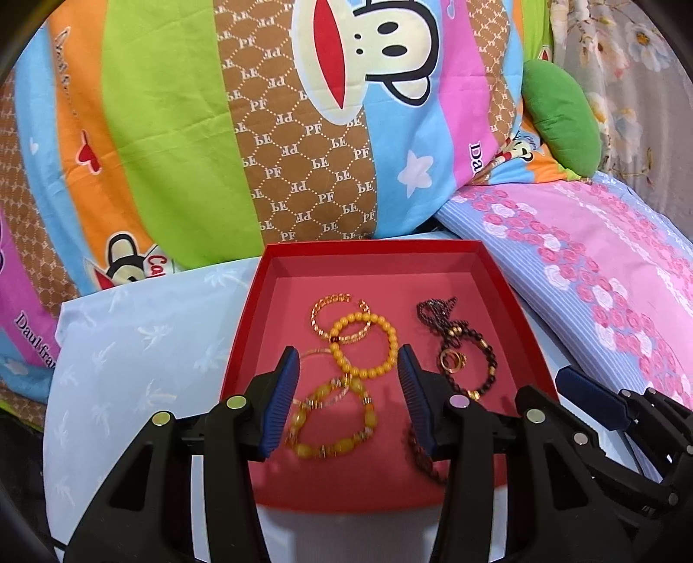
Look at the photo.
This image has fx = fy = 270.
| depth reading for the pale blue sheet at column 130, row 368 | 0.22 meters |
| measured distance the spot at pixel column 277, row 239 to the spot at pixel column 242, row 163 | 0.10 meters |
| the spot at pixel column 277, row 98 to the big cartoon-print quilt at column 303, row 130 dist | 0.05 meters |
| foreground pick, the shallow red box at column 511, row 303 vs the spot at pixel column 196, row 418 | The spot at pixel column 196, row 418 |
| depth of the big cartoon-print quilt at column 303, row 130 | 0.24 meters |
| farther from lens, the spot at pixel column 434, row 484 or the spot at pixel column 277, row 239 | The spot at pixel column 277, row 239 |
